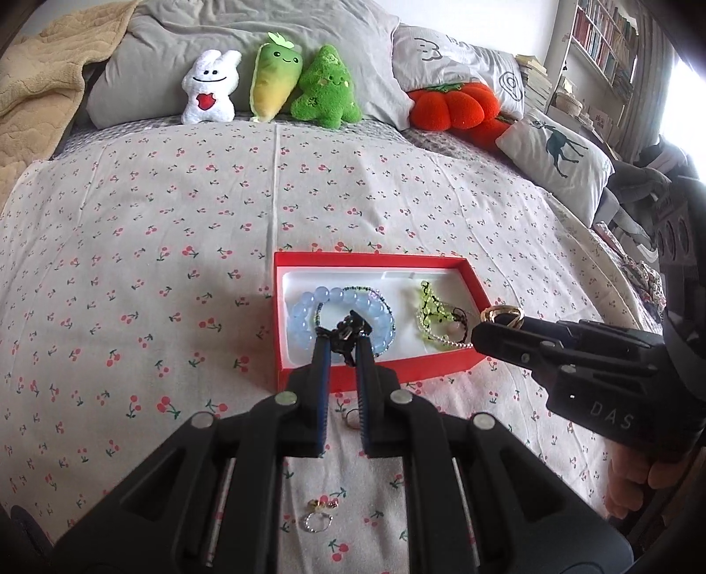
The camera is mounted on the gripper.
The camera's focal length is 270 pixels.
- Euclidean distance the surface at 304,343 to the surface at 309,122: 527 mm
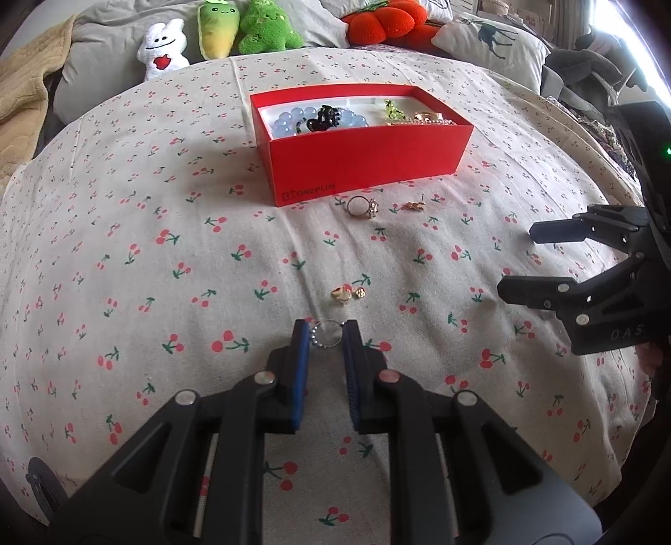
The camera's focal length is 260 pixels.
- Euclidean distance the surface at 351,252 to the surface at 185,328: 106 mm
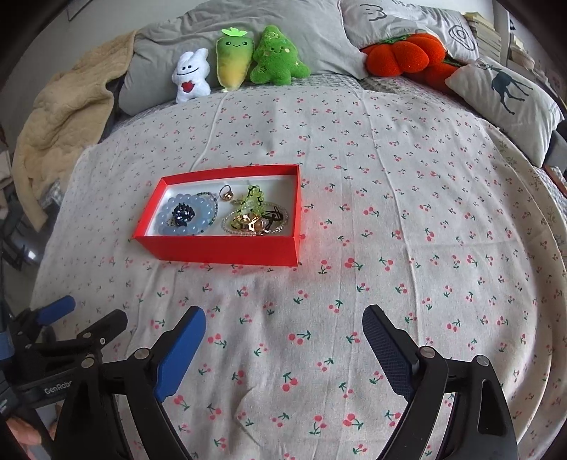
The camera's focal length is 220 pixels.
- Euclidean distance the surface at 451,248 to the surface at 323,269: 160 mm
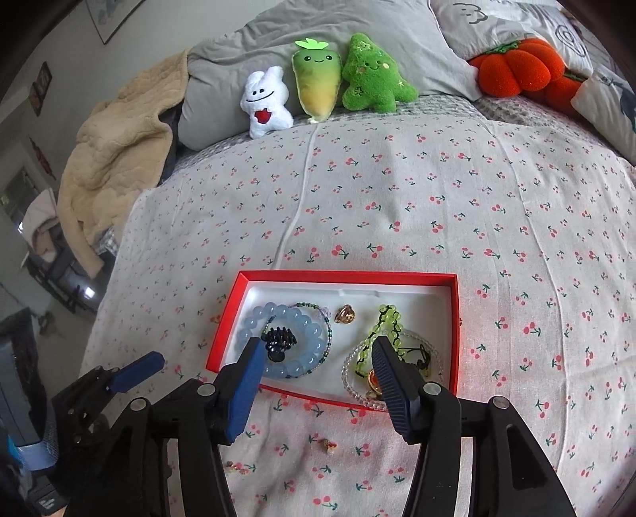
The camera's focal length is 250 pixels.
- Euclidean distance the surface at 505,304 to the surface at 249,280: 233 mm
